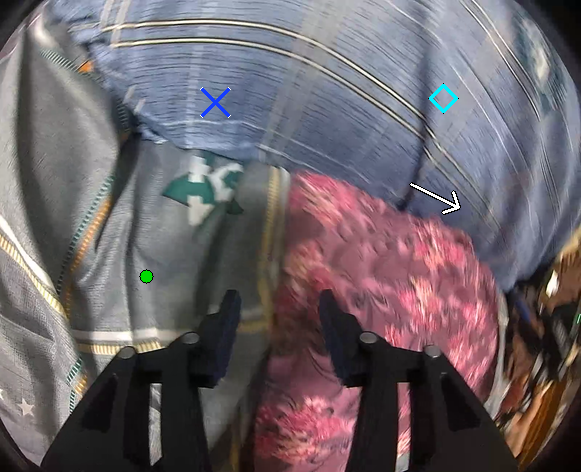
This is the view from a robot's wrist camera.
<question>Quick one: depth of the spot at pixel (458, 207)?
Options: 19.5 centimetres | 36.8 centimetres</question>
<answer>19.5 centimetres</answer>
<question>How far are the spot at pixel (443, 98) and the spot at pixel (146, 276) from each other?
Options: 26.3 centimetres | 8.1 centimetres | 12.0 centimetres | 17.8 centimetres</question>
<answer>26.3 centimetres</answer>
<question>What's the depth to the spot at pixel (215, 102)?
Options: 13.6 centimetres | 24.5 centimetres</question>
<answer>13.6 centimetres</answer>
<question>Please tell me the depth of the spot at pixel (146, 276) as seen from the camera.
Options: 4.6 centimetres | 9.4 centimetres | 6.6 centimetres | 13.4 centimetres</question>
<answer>13.4 centimetres</answer>
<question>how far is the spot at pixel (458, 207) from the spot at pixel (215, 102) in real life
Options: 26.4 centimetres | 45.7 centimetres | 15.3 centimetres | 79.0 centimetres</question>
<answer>26.4 centimetres</answer>
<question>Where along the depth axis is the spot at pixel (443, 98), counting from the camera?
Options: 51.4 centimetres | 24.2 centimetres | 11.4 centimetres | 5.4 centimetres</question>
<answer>11.4 centimetres</answer>
